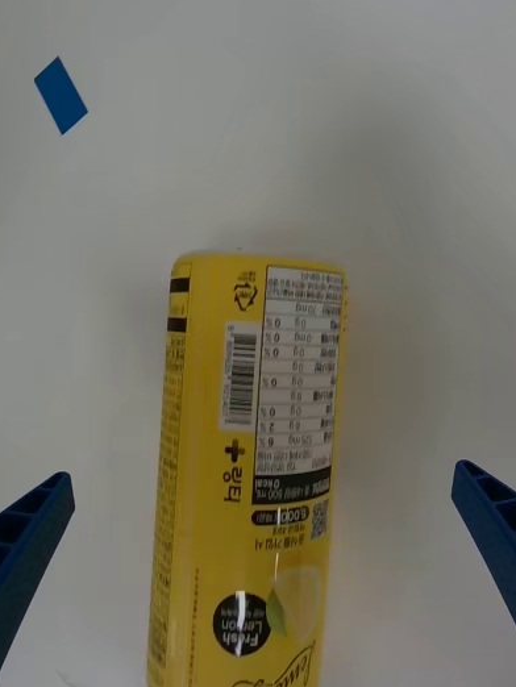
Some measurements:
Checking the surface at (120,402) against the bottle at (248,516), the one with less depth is the bottle at (248,516).
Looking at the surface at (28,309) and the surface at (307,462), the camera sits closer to the surface at (307,462).
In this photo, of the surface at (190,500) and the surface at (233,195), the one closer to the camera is the surface at (190,500).
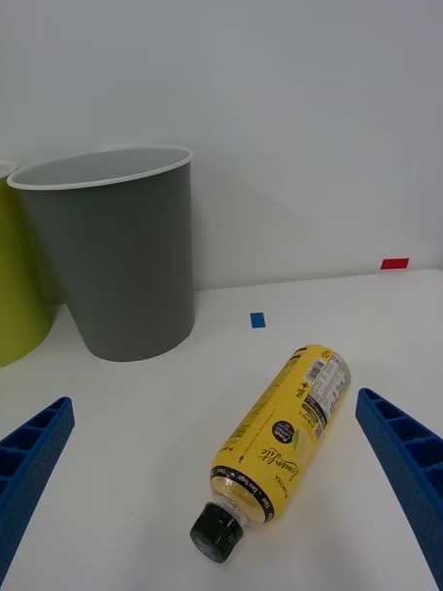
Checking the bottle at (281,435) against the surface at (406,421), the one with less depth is the surface at (406,421).
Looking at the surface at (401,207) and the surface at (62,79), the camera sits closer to the surface at (62,79).
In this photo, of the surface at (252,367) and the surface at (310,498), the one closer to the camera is the surface at (310,498).
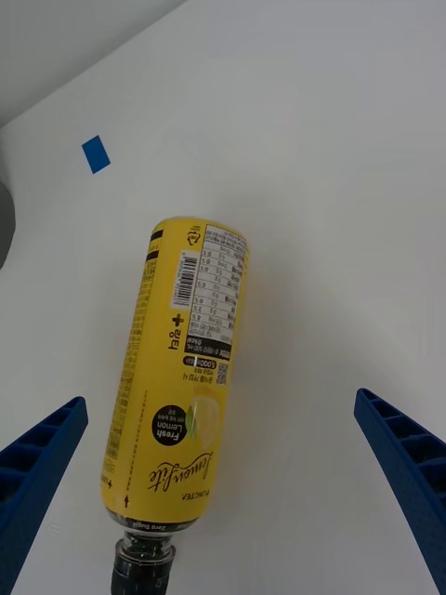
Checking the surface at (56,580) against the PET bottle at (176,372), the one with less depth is the PET bottle at (176,372).
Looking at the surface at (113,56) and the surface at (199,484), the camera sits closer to the surface at (199,484).
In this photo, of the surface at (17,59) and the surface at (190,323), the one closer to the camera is the surface at (190,323).
